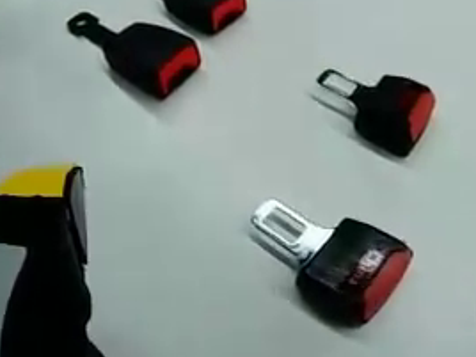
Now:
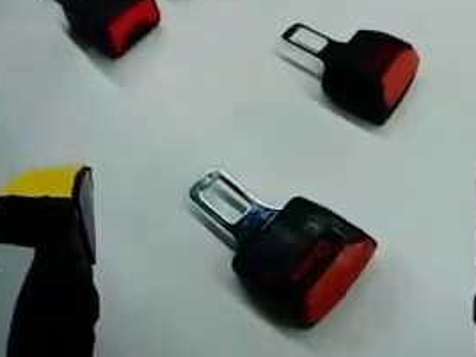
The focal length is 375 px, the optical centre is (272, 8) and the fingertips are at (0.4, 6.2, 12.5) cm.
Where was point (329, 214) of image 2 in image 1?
[374, 230]
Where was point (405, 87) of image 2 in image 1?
[424, 125]
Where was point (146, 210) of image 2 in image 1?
[207, 237]
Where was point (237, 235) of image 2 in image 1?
[296, 254]
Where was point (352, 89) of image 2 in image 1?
[381, 128]
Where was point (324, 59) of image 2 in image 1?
[355, 101]
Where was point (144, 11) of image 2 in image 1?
[188, 56]
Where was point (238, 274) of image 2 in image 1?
[298, 285]
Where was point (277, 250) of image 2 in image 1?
[332, 263]
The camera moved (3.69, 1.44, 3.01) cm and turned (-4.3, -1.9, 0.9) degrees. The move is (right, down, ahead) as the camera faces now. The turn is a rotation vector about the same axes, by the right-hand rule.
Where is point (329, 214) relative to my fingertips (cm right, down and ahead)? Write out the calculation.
In image 1: (374, 230)
Lens distortion: too large to triangulate
Depth ≈ 14.4 cm
Right of the camera ≈ 2.5 cm
Down from the camera ≈ 8.9 cm
From the fingertips = (right, down, depth) - fingertips = (2.5, 8.9, 14.4) - (0.4, 6.2, 12.5) = (2.1, 2.7, 1.9) cm
Is that point where the fingertips would close? no
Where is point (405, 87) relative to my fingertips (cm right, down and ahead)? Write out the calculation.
In image 1: (424, 125)
Lens distortion: too large to triangulate
Depth ≈ 21.7 cm
Right of the camera ≈ 8.2 cm
Down from the camera ≈ 4.9 cm
From the fingertips = (right, down, depth) - fingertips = (8.2, 4.9, 21.7) - (0.4, 6.2, 12.5) = (7.8, -1.3, 9.2) cm
Is that point where the fingertips would close? no
